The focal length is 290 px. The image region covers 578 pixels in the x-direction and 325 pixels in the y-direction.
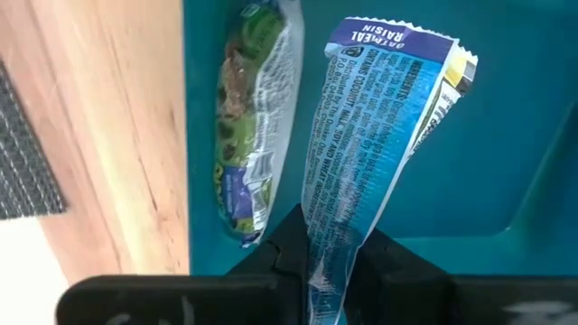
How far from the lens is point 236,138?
0.133 metres

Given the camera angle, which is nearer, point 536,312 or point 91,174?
point 536,312

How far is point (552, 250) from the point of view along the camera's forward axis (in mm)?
217

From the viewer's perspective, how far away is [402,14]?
0.158m

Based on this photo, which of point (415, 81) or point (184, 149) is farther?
point (184, 149)

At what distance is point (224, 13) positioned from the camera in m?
0.131

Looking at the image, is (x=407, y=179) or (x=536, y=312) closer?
(x=536, y=312)

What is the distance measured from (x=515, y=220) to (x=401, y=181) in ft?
0.385

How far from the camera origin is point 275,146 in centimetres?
14.5

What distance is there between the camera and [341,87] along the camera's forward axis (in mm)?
76

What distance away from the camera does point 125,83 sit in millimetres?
150

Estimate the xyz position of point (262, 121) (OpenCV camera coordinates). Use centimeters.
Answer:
(-1.3, -2.0, 13.4)

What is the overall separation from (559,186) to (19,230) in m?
0.360

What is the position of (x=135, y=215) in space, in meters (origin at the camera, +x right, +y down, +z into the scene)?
(-0.095, 0.031, 0.181)

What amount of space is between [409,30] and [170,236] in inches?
7.07

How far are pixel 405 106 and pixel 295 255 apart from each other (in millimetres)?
43

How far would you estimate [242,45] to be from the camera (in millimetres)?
123
